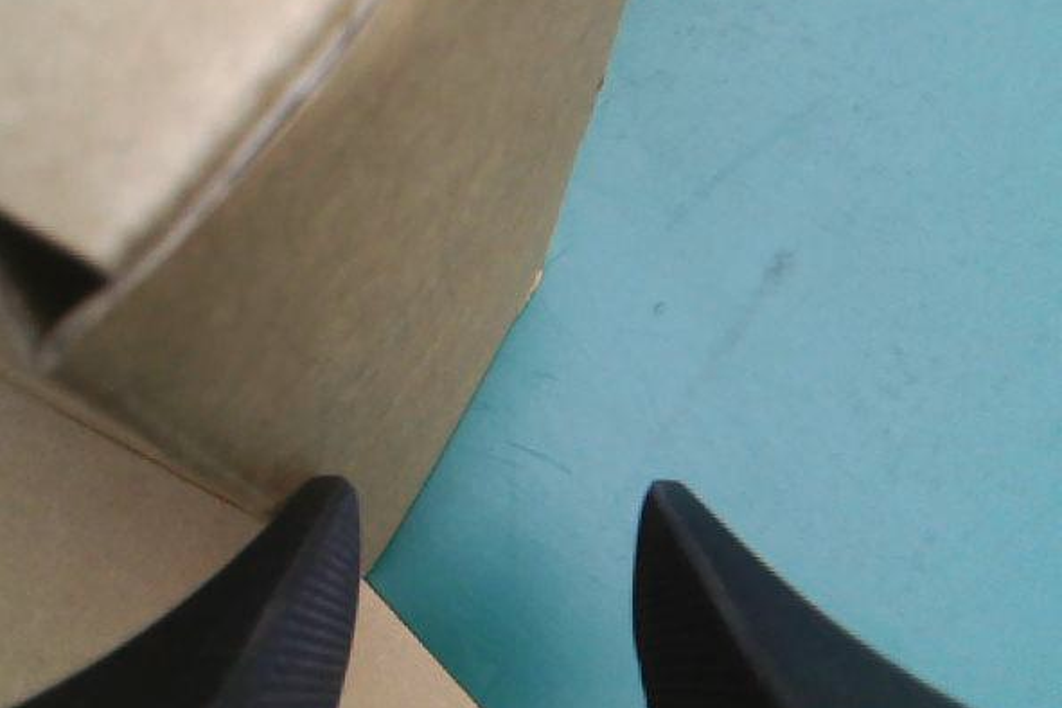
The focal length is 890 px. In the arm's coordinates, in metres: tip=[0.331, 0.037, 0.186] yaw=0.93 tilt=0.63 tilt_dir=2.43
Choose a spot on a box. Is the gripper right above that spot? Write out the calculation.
Box: at (254, 160)
Spot straight below the gripper: (463, 547)
Offset right in the image ~ -0.024 m
Offset up in the image ~ 0.028 m
Image right, in the arm's axes = (cos(yaw), sin(yaw)) = (cos(0.93), sin(0.93)) = (0.598, 0.802)
Image up, in the arm's axes = (-sin(yaw), cos(yaw)) = (-0.802, 0.598)
Move = offset right * image right + offset up * image up = -0.024 * (0.598, 0.802) + 0.028 * (-0.802, 0.598) = (-0.037, -0.003) m
Goal = tip + move = (0.331, 0.037) + (-0.037, -0.003) = (0.294, 0.034) m
Distance to move = sqrt((-0.037)**2 + (-0.003)**2) = 0.037 m
Lined up (within 0.02 m)? 0.037 >= 0.02, so no
